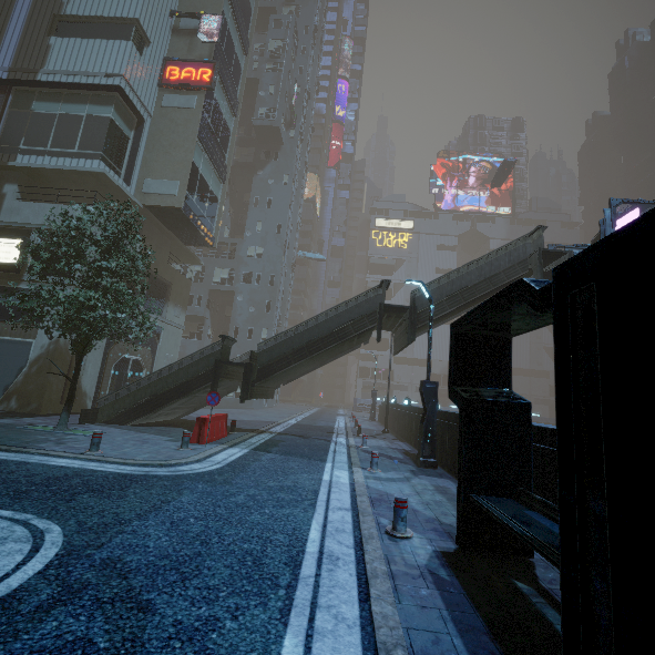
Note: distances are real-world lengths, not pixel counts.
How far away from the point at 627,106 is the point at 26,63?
107m

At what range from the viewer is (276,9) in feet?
142

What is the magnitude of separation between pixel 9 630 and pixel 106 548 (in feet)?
5.23

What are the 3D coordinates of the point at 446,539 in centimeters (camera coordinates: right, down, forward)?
(202, 359, 608)

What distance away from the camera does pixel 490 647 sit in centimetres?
343

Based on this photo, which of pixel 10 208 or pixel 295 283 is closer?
pixel 10 208

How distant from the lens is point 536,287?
3954mm

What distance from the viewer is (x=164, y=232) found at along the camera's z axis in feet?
79.4

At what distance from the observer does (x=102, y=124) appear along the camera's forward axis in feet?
63.3

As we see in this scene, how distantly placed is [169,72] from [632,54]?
106265mm

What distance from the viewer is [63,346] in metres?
16.9

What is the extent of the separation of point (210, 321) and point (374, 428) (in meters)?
22.5

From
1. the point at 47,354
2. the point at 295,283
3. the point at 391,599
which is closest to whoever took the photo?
the point at 391,599

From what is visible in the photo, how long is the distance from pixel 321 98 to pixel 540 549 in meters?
86.9

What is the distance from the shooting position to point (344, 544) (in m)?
5.47

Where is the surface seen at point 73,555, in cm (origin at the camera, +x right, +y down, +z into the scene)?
(-306, 276, 436)

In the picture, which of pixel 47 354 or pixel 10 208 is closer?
pixel 47 354

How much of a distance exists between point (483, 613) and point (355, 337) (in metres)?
12.4

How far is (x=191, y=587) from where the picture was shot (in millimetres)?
3930

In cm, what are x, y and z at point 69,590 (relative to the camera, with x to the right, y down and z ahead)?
(-263, 267, 368)

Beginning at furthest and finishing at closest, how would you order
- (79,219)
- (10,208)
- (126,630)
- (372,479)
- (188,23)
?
(188,23), (10,208), (79,219), (372,479), (126,630)

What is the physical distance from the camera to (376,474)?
10615mm

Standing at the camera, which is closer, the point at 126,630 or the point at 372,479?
the point at 126,630
